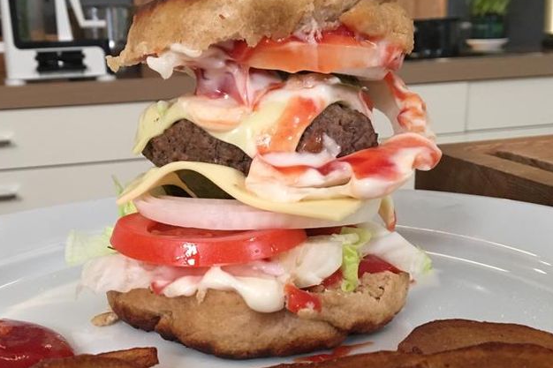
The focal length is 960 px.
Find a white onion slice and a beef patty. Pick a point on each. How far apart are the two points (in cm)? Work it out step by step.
White onion slice: at (237, 214), depth ≈ 36.2 cm
Beef patty: at (234, 158), depth ≈ 37.5 cm
Offset across the image ≈ 2.1 cm
Depth offset = 37.5 − 36.2 = 1.3 cm
Straight-line distance = √(offset across the image² + depth offset²) = √(2.1² + 1.3²) = 2.5 cm
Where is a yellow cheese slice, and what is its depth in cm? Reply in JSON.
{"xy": [238, 191], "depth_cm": 36.0}
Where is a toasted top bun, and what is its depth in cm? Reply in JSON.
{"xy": [268, 8], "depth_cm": 35.4}
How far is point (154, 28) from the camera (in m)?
0.368
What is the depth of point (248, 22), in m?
0.352
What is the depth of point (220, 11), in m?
0.352
